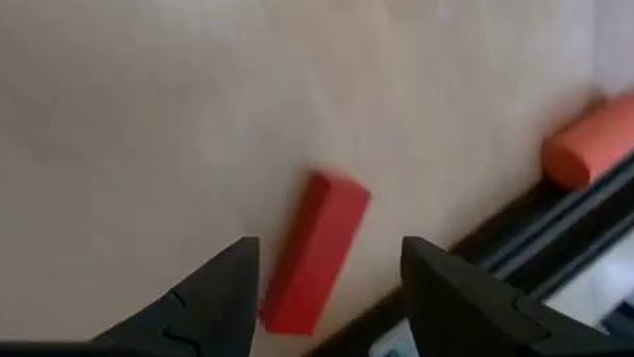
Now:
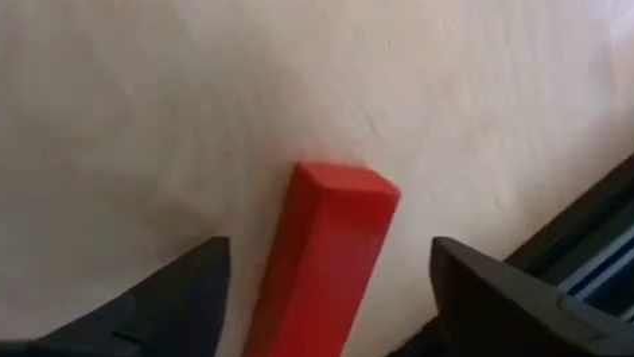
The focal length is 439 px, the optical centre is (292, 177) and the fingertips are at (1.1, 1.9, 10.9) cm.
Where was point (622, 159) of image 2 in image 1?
[511, 202]
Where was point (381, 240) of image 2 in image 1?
[359, 225]
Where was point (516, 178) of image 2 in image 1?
[445, 206]
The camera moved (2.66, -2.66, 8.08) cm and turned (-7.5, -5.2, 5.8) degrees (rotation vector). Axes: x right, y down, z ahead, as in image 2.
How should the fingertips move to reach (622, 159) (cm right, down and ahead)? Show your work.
In image 1: (511, 202)
Lens distortion: small
With the camera's turn undone = (511, 202) rotated by (7.5, 5.2, -5.8) degrees = (563, 119)
Disparity in x = 563 - 622 = -59 px
Pixels from centre = 563 - 292 = 271 px
Depth = (focal length * move right - pixels from centre * move ahead) / disparity = (439 * 2.66 - 271 * 8.08) / (-59) = (1167.74 - 2189.68) / (-59) = -1021.94 / (-59) = 17.3 cm
Right of the camera: about 13.2 cm
Down from the camera: about -0.7 cm
Offset = (right, down, depth) - fingertips = (13.2, -0.7, 17.3) - (1.1, 1.9, 10.9) = (12.1, -2.6, 6.4) cm
Between the fingers? no
